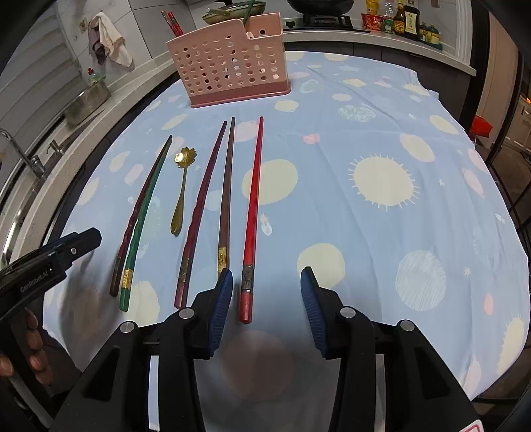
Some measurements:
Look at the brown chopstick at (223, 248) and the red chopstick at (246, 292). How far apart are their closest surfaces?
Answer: 1 cm
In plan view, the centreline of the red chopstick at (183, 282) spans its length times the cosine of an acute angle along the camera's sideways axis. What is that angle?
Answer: 81°
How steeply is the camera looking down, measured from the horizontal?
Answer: 55°
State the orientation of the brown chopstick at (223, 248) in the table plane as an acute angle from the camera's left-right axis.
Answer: 89°
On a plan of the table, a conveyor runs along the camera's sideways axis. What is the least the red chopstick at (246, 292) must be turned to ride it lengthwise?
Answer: 86°
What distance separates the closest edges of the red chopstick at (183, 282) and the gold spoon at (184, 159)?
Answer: 1 cm
